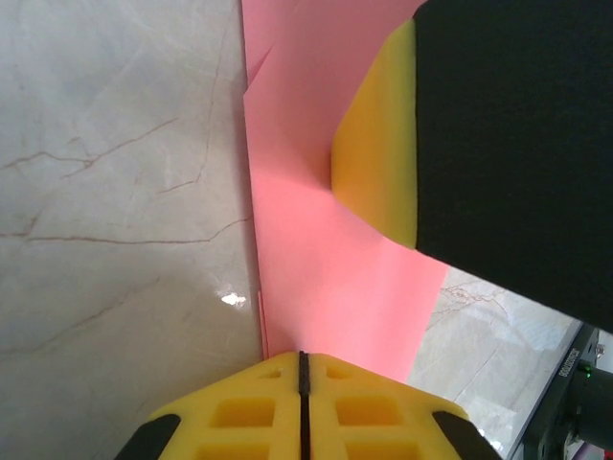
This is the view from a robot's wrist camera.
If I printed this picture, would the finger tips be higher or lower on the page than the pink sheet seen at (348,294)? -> lower
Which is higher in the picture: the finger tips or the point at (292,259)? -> the point at (292,259)
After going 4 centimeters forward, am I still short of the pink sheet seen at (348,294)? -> no
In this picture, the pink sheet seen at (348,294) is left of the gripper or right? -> right
